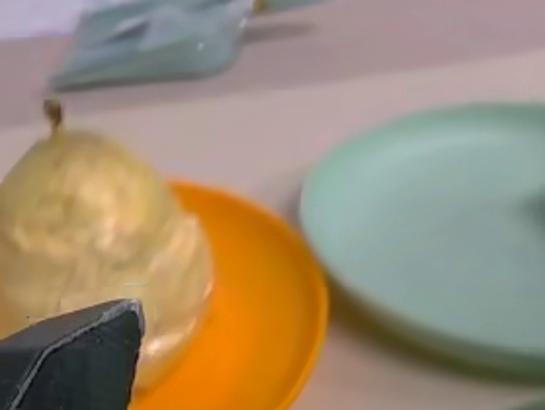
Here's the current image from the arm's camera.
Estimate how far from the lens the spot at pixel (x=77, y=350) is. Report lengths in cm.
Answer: 8.1 cm from the camera.
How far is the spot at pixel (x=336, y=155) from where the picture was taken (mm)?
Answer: That's 365 mm.
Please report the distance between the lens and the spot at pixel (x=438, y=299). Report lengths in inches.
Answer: Close to 11.2 in.
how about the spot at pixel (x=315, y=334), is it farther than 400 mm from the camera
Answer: No
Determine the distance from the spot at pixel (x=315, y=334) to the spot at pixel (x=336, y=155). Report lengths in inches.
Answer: It's about 5.0 in.
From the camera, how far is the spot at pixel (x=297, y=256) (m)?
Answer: Looks like 0.299 m.
